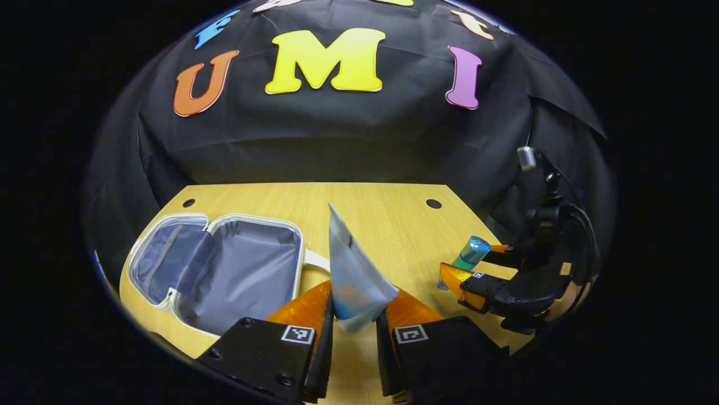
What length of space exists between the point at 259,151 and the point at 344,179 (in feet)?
1.002

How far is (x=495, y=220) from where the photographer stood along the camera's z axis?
0.643 metres

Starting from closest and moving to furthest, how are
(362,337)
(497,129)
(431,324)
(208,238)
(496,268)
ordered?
(431,324), (362,337), (208,238), (496,268), (497,129)

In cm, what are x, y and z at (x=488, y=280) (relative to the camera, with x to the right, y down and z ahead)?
(15.0, 10.0, 14.8)

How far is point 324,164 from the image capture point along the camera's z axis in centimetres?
54.9

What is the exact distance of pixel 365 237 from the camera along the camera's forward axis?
0.396 m

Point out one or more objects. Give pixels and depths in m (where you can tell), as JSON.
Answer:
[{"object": "wooden table", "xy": [382, 219], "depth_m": 0.459}, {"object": "pale tube", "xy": [353, 280]}, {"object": "blue-capped bottle", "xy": [465, 256], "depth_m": 0.211}, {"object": "white suitcase", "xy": [225, 270], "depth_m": 0.248}]

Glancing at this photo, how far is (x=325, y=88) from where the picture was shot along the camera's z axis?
1.307 ft

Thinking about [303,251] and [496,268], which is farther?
[496,268]

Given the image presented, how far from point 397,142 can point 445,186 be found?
0.982ft

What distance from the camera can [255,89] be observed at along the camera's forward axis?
35.6 centimetres

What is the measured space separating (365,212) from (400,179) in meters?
0.229

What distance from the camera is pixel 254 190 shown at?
0.513 m

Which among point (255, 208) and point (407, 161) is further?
point (407, 161)

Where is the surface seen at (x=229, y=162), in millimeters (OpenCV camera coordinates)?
(-443, -163, 477)

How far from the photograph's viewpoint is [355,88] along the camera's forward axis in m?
0.406

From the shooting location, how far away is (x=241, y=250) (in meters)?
0.298

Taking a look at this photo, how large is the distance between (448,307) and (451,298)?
2.4 centimetres
